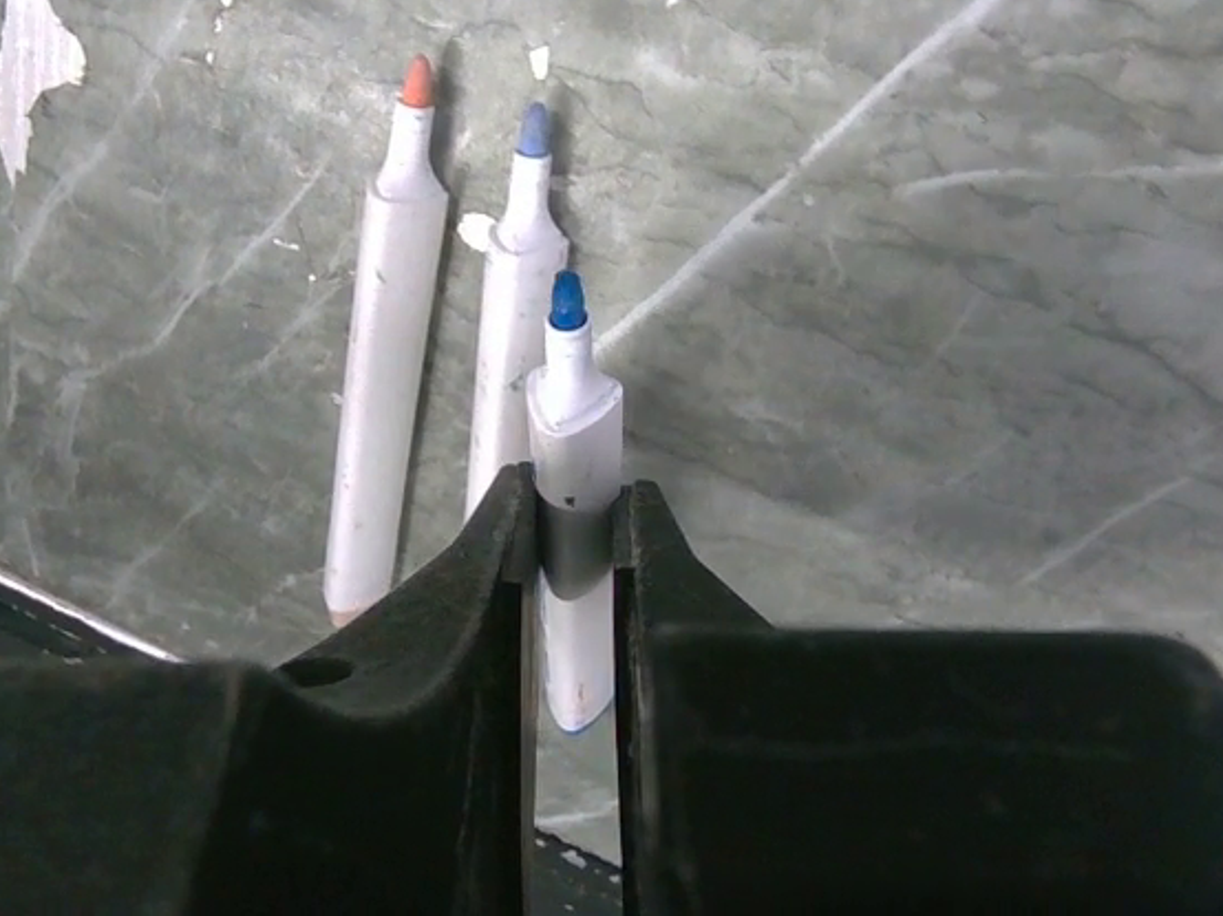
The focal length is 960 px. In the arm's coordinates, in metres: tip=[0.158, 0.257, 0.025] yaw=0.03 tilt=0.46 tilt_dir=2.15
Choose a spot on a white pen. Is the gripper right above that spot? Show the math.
White pen: pixel (570, 409)
Where the gripper would land: (623, 441)
Offset right in the image ≈ 0.001 m
Offset up in the image ≈ 0.024 m
Image right, in the arm's axes = (cos(yaw), sin(yaw)) = (cos(0.03), sin(0.03)) = (1.000, 0.030)
Image up, in the arm's axes = (-sin(yaw), cos(yaw)) = (-0.030, 1.000)
Move = offset right × image right + offset up × image up = 0.001 × (1.000, 0.030) + 0.024 × (-0.030, 1.000) = (0.000, 0.024) m
Target = tip + move = (0.158, 0.257) + (0.000, 0.024) = (0.158, 0.281) m
Distance to move = √(0.000² + 0.024²) = 0.024 m
Lined up (within 0.02 m)? 0.024 ≥ 0.02, so no
